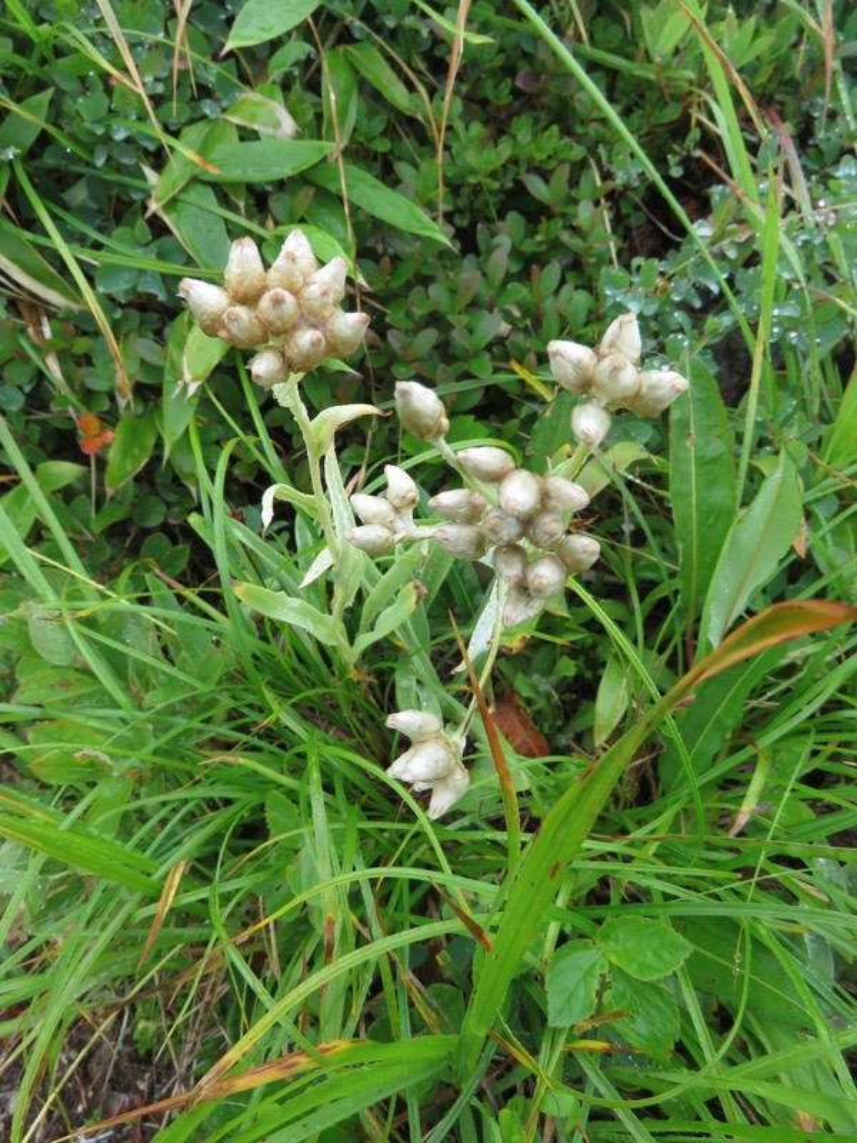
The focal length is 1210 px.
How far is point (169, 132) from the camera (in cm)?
27.4
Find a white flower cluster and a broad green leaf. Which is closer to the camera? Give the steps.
White flower cluster: at (279, 309), depth: about 18.4 cm
Broad green leaf: at (702, 485), depth: about 24.2 cm
Comparison: 18.4 < 24.2
Answer: white flower cluster
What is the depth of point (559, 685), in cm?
26.7
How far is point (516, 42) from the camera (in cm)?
28.7
